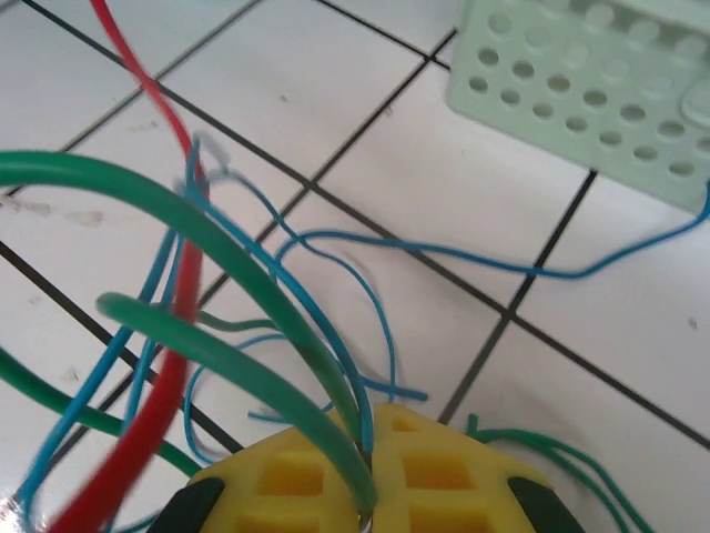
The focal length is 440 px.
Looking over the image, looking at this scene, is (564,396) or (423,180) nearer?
(564,396)

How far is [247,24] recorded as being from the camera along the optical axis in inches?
9.16

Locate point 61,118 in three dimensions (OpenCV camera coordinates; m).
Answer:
(-0.137, -0.072, 0.203)

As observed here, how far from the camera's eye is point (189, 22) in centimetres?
23.2

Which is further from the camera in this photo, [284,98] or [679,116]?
[284,98]

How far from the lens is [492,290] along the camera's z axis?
17.6 cm

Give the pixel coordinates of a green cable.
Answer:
[239, 267]

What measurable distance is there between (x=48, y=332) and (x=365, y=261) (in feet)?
0.405

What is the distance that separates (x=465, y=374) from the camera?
163 mm

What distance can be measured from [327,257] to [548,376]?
97 mm

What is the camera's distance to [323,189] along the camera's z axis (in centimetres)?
19.3

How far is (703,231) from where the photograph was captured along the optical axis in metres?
0.191

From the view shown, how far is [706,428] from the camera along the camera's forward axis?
0.158m

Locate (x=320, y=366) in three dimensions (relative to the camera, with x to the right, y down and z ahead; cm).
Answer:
(-0.5, 1.3, 6.1)

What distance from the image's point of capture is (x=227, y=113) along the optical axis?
208mm

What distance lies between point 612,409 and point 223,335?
5.78 inches

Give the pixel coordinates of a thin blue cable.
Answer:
[334,334]

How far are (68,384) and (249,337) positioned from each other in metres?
0.066
